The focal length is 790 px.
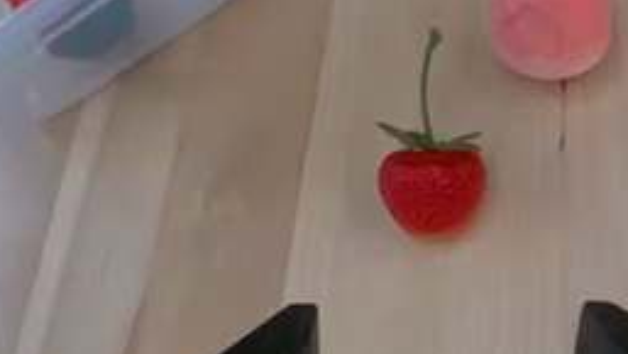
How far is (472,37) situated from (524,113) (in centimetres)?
2.9

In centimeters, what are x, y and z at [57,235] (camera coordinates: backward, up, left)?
(-26.6, -1.9, 8.3)

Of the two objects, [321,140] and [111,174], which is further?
[111,174]

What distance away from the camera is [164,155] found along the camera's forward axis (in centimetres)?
25.7

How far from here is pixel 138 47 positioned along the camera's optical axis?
26.7 cm

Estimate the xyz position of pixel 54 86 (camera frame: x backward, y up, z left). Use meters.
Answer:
(-0.262, 0.029, 0.082)

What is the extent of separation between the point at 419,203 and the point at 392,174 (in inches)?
0.40

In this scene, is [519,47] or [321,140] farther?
[321,140]

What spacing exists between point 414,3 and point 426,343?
101mm

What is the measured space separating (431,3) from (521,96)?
0.04 metres

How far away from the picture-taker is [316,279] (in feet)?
0.71

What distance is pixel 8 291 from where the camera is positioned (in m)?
0.27

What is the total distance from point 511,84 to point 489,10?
0.02 metres

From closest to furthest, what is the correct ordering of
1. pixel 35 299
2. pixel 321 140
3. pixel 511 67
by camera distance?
pixel 511 67 < pixel 321 140 < pixel 35 299

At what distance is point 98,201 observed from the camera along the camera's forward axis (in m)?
0.26

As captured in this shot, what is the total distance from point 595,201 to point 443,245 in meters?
0.04

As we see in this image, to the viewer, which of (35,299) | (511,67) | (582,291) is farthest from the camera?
(35,299)

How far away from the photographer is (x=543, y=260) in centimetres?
18.8

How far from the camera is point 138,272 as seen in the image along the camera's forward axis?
0.24 meters

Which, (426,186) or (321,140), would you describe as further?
(321,140)

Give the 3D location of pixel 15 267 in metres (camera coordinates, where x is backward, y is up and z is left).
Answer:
(-0.269, -0.030, 0.098)

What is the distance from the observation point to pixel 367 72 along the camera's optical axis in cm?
23.3

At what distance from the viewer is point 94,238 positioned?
0.26 metres
